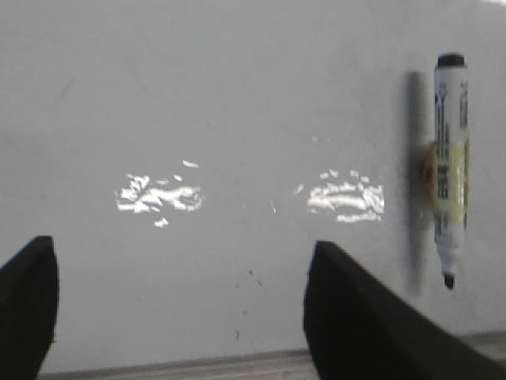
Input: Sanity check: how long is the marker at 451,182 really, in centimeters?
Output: 13.3
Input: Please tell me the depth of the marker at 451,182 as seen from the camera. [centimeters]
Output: 27.9
